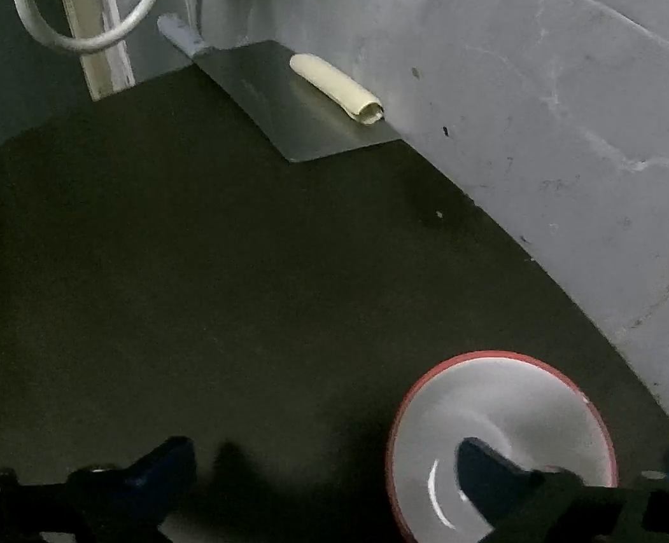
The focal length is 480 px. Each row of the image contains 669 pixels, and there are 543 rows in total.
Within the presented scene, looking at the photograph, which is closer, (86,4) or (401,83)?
(401,83)

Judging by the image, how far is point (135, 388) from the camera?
194 millimetres

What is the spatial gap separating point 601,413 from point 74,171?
0.348m

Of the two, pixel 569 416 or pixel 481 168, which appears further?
pixel 481 168

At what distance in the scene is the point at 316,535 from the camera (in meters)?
0.160

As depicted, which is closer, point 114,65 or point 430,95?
point 430,95

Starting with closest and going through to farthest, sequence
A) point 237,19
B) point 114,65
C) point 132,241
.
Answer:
1. point 132,241
2. point 237,19
3. point 114,65

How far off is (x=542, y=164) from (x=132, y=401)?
0.229 meters

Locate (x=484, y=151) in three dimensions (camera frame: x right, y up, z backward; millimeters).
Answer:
(85, 70, -257)

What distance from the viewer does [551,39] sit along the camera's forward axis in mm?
184

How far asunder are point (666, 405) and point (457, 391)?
136 millimetres

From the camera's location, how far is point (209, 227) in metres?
0.255

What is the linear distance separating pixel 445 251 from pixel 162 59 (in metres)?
0.506

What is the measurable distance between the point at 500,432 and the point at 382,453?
0.049 m

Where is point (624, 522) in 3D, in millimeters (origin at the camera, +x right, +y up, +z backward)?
(54, -44, -66)

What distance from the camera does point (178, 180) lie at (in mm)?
279

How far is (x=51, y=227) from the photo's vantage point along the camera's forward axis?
0.254 metres

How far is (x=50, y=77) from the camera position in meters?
0.797

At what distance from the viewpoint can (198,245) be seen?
246 mm

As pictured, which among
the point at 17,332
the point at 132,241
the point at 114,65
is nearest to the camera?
the point at 17,332

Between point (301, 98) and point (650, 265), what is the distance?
25.5 centimetres

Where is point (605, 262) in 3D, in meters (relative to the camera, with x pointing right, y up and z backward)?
(0.137, 0.008, -0.212)

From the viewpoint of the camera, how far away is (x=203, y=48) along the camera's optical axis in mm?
369
